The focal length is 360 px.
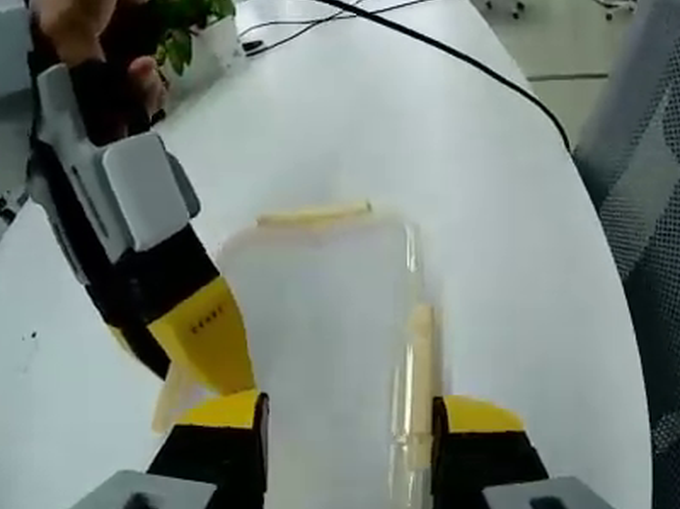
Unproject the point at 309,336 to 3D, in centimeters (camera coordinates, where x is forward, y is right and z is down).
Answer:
(22.4, -1.9, 5.2)

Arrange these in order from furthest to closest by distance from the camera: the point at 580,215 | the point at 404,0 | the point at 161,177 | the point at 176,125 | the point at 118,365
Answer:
the point at 404,0 → the point at 176,125 → the point at 118,365 → the point at 580,215 → the point at 161,177

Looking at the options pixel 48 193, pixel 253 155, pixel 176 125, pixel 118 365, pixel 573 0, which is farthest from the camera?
pixel 573 0

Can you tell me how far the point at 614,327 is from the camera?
158mm

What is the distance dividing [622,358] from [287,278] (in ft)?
0.743

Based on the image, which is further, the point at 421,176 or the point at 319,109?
the point at 319,109

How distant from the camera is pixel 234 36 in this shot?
23.35 inches

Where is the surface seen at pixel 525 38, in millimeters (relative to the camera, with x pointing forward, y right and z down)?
(2063, 1380, -1587)

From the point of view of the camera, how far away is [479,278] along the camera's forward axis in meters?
0.210

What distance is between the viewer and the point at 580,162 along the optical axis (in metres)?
0.239

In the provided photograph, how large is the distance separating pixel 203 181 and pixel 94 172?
0.326 meters

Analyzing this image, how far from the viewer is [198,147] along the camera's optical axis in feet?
1.485

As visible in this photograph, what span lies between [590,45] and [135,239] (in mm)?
2931

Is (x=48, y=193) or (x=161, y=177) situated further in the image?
(x=48, y=193)

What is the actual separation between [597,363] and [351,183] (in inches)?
9.07

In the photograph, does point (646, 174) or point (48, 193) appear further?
point (646, 174)

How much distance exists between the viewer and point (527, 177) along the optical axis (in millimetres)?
243

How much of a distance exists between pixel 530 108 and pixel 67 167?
1.168 ft

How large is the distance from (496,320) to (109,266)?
20.1 centimetres

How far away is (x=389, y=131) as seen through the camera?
330 millimetres

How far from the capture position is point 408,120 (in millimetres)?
333

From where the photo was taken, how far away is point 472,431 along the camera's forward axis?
8.3cm

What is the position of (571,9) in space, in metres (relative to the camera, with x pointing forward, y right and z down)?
(2.251, 2.163, -2.249)
